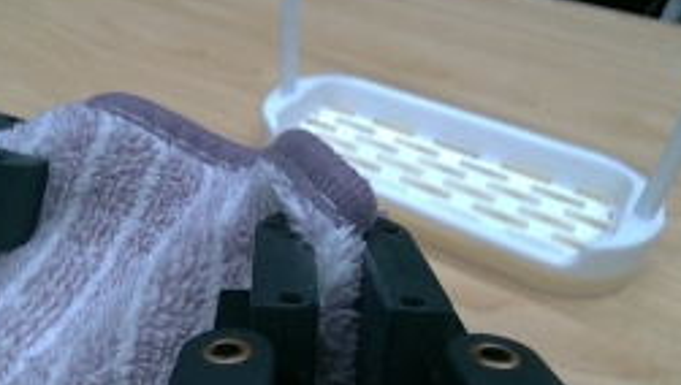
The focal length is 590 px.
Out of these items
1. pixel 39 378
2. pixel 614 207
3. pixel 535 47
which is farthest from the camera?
pixel 535 47

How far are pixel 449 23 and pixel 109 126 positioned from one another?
346mm

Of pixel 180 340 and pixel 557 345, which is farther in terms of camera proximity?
pixel 557 345

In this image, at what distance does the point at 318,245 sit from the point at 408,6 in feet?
1.263

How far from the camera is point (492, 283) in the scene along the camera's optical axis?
0.225 metres

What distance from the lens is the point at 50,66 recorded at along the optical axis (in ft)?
1.117

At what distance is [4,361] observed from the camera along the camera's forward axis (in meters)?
0.095

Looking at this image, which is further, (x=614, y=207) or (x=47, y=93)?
(x=47, y=93)

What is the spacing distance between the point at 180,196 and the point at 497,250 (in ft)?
0.449

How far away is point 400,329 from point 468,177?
0.190 metres

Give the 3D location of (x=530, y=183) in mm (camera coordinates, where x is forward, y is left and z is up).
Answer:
(259, -79, 3)

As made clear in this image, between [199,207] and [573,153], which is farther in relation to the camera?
[573,153]

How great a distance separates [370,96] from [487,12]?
0.662 ft

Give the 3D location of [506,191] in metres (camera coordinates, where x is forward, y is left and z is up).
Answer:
(0.253, -0.068, 0.000)

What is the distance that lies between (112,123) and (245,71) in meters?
0.234

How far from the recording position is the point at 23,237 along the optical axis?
0.378 ft

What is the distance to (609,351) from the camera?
8.07 inches

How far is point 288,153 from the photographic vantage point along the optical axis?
12.4cm

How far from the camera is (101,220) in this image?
11.9 cm

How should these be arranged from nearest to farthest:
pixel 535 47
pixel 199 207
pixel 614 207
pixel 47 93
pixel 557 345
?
pixel 199 207 → pixel 557 345 → pixel 614 207 → pixel 47 93 → pixel 535 47

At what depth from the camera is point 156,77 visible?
0.339 meters

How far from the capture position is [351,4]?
447 mm

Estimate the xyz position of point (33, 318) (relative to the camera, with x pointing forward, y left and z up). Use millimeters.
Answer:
(102, 56, -23)
